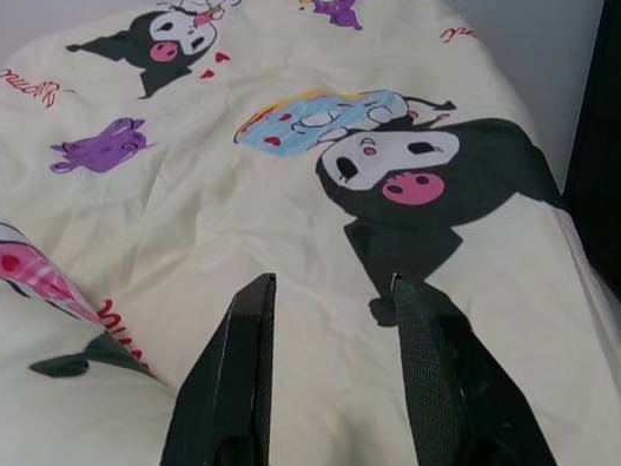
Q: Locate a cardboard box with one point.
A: not found
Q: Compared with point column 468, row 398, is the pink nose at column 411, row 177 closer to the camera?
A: no
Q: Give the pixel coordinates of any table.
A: no table visible
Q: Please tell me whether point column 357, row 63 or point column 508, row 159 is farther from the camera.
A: point column 357, row 63
